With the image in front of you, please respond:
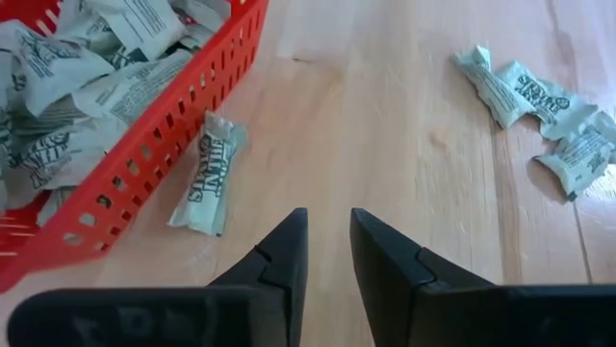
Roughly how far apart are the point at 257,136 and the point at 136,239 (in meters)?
0.07

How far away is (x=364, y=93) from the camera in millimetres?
180

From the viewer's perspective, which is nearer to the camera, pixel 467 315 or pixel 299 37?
pixel 467 315

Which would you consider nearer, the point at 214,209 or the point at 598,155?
the point at 214,209

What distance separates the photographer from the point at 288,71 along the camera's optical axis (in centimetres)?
18.0

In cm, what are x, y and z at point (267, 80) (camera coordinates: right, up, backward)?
(-2.2, 5.1, -17.6)

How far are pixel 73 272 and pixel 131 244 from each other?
23mm

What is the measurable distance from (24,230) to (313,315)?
0.12 metres

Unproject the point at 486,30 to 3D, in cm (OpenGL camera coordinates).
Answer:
(12.3, 9.7, -21.3)

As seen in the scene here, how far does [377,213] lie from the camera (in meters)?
0.15

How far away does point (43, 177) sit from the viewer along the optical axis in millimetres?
118

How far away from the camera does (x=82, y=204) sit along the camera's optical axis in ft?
0.28

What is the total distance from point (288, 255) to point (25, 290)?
0.396 feet

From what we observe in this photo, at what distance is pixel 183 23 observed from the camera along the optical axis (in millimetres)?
145

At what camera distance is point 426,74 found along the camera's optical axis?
19.1 centimetres

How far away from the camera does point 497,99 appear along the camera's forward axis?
0.18m

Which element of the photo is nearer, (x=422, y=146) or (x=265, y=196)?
(x=265, y=196)

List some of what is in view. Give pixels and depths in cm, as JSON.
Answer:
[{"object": "stray packet", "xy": [209, 173], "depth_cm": 13.5}]
